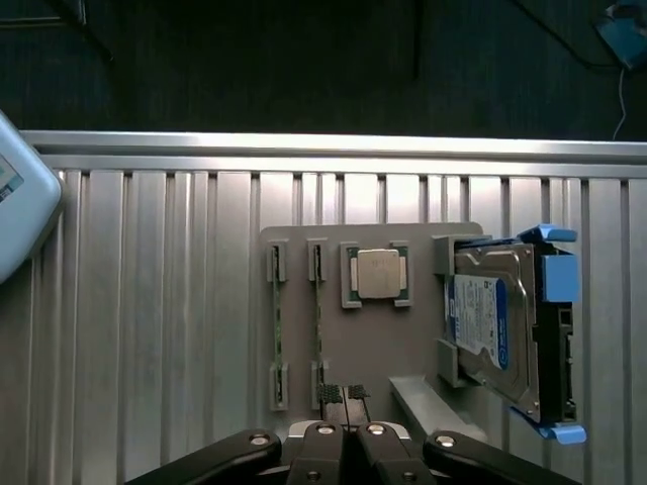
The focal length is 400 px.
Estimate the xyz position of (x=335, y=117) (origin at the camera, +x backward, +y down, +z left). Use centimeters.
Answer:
(-123.6, -40.3, -3.9)

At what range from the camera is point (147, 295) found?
14.48 inches

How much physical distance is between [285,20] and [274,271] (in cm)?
117.3

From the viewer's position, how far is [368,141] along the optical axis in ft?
1.245

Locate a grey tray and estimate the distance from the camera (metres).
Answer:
(355, 344), 0.363 metres

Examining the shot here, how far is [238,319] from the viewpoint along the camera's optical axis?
370 mm

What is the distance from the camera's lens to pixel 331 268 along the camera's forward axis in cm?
36.4

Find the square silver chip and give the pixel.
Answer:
(378, 274)

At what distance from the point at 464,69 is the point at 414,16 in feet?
0.743

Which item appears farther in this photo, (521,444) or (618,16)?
(618,16)

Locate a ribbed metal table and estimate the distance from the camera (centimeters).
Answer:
[152, 333], 36.6 centimeters

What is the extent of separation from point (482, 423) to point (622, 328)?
16.7cm

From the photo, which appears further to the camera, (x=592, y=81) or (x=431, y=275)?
(x=592, y=81)

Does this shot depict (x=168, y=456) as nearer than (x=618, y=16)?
Yes

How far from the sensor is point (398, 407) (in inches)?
14.30

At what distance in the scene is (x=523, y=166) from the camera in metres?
0.384

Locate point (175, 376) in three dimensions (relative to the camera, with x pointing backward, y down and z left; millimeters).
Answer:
(-366, 119, 136)

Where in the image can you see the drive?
(490,314)

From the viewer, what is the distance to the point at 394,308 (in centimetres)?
36.6

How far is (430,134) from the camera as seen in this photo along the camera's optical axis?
49.19 inches

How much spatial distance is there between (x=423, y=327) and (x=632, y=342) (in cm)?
21.1
